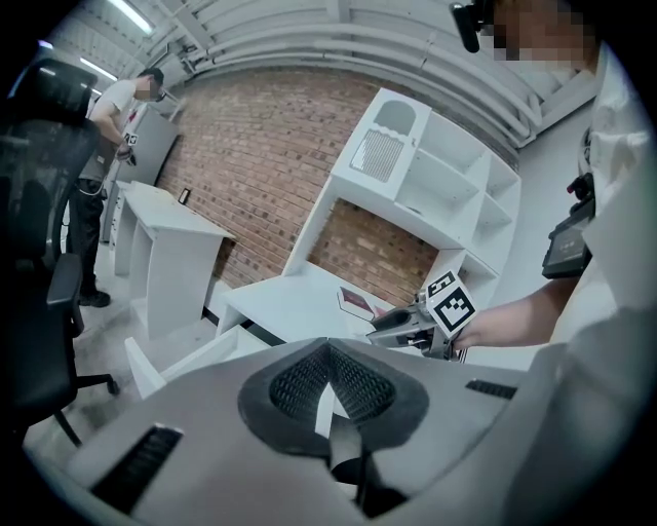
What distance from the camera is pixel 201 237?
0.752 metres

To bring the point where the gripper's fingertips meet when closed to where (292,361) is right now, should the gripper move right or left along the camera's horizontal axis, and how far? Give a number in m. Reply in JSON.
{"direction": "left", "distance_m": 0.025}

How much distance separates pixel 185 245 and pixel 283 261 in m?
0.600

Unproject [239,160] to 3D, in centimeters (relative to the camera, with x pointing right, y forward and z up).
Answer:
(-69.5, 101.4, 82.1)

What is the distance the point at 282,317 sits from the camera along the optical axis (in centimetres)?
38.1

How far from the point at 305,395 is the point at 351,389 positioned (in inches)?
1.05

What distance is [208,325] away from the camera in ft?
3.363

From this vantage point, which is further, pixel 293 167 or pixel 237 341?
pixel 293 167

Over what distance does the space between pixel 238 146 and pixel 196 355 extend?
4.826 ft

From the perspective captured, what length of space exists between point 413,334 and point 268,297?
0.389m

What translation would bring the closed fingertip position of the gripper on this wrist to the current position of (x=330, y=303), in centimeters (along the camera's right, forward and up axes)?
(0.8, 55.1, -12.4)

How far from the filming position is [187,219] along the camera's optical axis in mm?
774

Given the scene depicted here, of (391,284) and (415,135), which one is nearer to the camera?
(415,135)

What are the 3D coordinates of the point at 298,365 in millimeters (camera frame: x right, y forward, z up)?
(-14, 69, -52)

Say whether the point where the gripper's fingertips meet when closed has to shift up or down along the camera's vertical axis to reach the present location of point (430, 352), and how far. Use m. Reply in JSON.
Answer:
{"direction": "down", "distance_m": 0.097}

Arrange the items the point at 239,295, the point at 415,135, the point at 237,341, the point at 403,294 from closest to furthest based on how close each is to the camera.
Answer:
1. the point at 239,295
2. the point at 237,341
3. the point at 415,135
4. the point at 403,294

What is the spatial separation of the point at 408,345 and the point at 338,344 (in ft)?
0.670

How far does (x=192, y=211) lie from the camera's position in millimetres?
1068

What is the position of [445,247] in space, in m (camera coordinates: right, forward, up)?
(0.634, 0.709, 0.085)

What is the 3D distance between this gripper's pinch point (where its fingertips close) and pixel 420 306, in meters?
0.208

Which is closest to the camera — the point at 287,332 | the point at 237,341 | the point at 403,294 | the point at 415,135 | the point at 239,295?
the point at 287,332

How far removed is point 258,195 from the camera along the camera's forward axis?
1.010 meters

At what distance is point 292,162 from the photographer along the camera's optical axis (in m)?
0.966

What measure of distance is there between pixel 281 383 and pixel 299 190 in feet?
3.525

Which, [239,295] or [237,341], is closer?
[239,295]

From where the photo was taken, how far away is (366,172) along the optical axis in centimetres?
60.4

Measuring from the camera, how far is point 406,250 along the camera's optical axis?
2.953 feet
